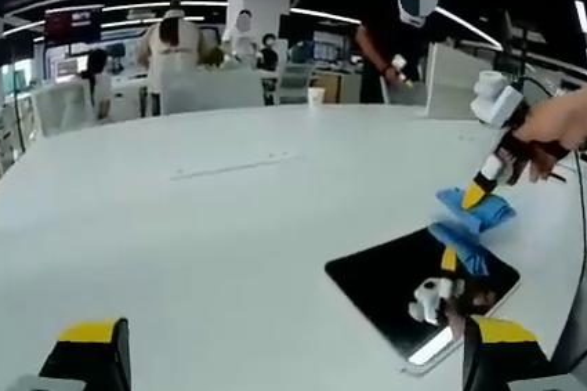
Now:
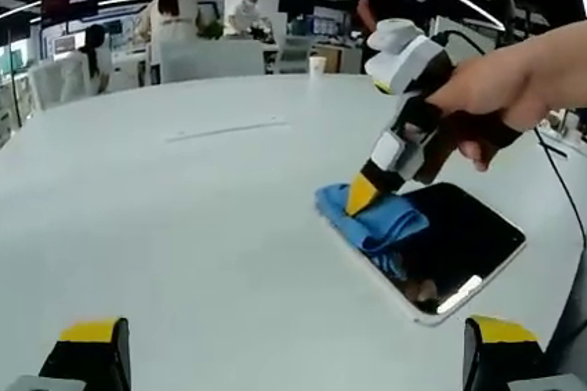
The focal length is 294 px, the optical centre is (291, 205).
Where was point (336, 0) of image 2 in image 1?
[336, 25]
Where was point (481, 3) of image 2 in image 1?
[479, 24]
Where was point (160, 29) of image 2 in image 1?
[160, 58]
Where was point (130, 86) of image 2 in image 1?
[132, 115]
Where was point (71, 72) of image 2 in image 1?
[72, 97]
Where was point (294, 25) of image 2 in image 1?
[295, 51]
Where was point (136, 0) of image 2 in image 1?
[138, 24]
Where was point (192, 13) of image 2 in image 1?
[193, 40]
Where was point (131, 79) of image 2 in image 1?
[133, 105]
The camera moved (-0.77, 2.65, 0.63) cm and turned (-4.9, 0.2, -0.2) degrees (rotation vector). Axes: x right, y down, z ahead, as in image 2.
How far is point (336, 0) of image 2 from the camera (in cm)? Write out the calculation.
In image 1: (336, 25)
Lens distortion: too large to triangulate
Depth by eye ≈ 428.8 cm
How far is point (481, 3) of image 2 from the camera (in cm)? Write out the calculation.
In image 1: (479, 24)
Lens distortion: too large to triangulate
Depth by eye ≈ 332.4 cm
